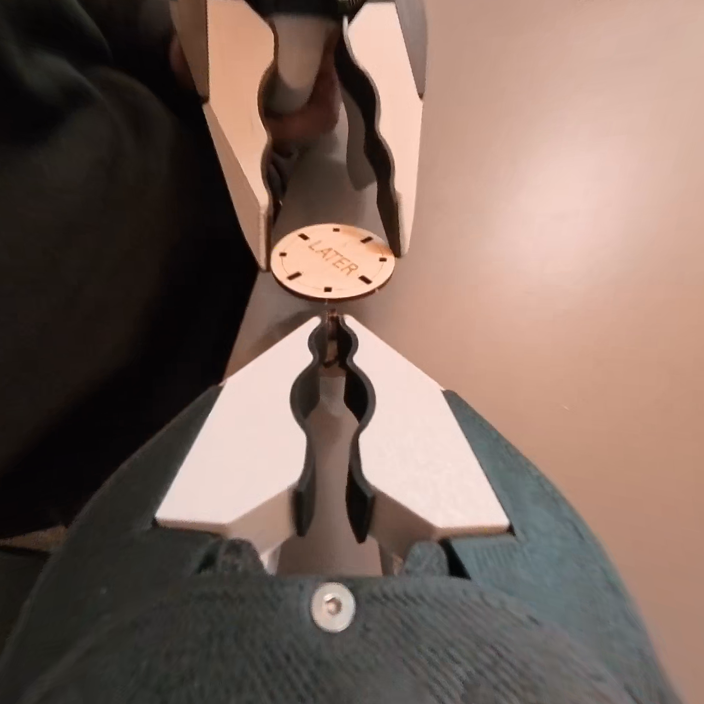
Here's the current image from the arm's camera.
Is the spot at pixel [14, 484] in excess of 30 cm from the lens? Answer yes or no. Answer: No
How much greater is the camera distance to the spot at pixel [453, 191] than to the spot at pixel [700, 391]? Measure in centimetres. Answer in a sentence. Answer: The camera's distance to the spot at pixel [453, 191] is greater than its distance to the spot at pixel [700, 391] by 5.0 cm.
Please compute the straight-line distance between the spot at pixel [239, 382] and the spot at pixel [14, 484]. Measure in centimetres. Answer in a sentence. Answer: The Euclidean distance from the spot at pixel [239, 382] to the spot at pixel [14, 484] measures 20.1 cm.
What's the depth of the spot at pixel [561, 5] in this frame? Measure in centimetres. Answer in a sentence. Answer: The range from the camera to the spot at pixel [561, 5] is 25.7 cm.
